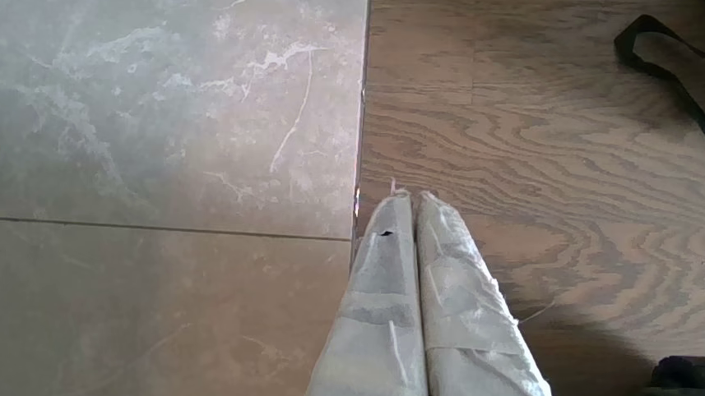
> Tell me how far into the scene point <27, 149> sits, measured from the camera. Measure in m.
0.659
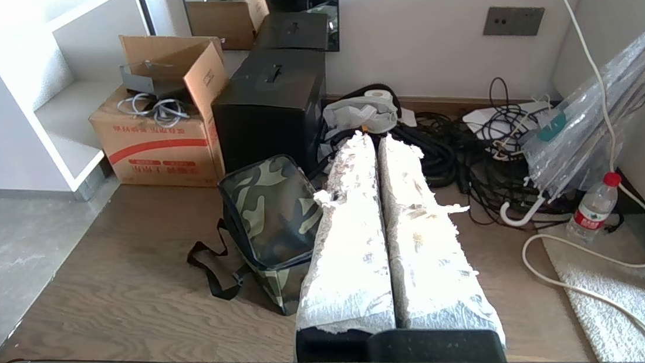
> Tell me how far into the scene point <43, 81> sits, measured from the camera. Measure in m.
1.303
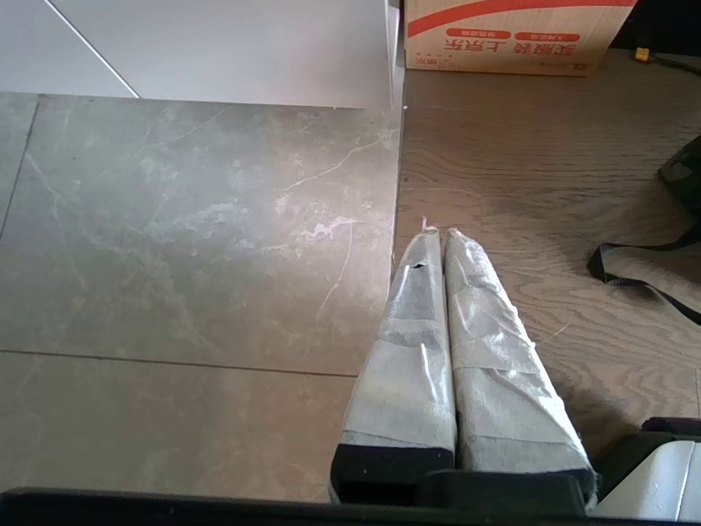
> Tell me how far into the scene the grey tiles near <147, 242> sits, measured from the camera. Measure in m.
0.751
